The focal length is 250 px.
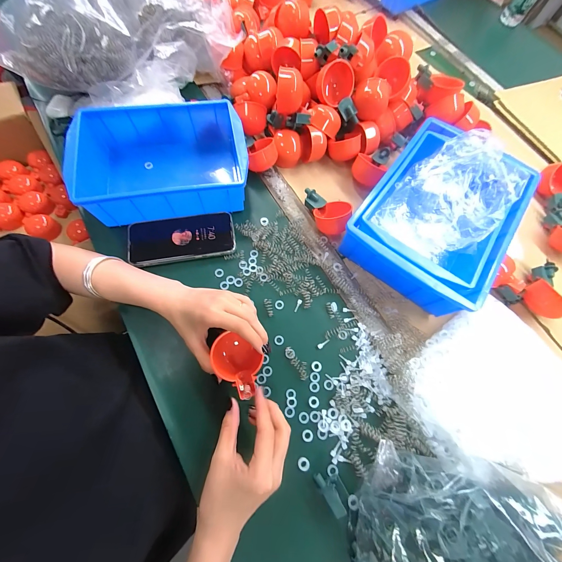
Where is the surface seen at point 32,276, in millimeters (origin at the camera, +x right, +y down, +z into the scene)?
(-307, -6, 305)

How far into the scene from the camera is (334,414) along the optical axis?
0.338 meters

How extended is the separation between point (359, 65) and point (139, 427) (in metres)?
0.654

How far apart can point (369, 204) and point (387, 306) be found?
0.164 metres

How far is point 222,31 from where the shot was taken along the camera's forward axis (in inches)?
16.04

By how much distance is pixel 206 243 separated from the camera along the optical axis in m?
0.393

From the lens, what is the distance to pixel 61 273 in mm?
330

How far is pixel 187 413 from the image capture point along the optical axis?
34.1cm

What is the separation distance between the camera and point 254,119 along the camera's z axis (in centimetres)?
44.1

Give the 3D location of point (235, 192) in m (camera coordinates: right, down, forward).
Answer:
(-0.069, -0.135, 0.375)

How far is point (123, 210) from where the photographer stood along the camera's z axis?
0.367 meters

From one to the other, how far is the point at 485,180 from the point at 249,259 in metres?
0.403

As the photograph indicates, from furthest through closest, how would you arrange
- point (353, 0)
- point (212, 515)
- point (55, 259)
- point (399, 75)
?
point (353, 0), point (399, 75), point (55, 259), point (212, 515)

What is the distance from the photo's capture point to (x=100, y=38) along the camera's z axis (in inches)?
15.13

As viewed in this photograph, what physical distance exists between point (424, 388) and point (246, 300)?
0.278 m

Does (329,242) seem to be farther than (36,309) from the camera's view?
Yes

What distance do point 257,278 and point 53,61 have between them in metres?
0.450

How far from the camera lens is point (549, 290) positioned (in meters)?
0.388

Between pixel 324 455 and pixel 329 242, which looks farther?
pixel 329 242

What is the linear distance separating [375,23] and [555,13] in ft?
6.523

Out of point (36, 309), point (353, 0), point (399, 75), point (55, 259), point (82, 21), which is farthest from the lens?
point (353, 0)

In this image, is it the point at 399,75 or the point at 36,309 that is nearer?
the point at 36,309

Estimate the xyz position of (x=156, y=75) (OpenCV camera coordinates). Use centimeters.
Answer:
(-21.0, -34.8, 41.7)
